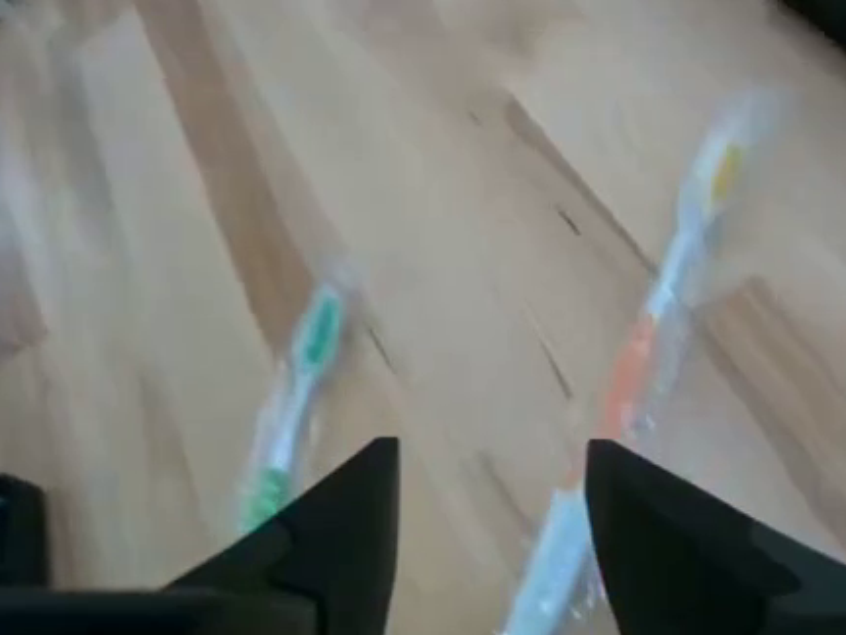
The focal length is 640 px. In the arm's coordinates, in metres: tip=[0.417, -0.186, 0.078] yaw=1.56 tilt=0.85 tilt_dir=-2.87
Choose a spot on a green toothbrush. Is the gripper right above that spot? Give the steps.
Green toothbrush: at (318, 340)
Going straight down, the gripper lands at: (558, 541)
Gap right in the image ≈ -0.079 m
Gap up in the image ≈ 0.073 m
Image right, in the arm's axes = (cos(yaw), sin(yaw)) = (cos(1.56), sin(1.56)) = (0.011, 1.000)
Image up, in the arm's axes = (-sin(yaw), cos(yaw)) = (-1.000, 0.011)
Move = gap right × image right + gap up × image up = -0.079 × (0.011, 1.000) + 0.073 × (-1.000, 0.011) = (-0.074, -0.078) m
New position = tip + move = (0.417, -0.186) + (-0.074, -0.078) = (0.343, -0.264) m
Length of the move = √((-0.074)² + (-0.078)²) = 0.108 m
Lined up (within 0.02 m)? 0.108 ≥ 0.02, so no
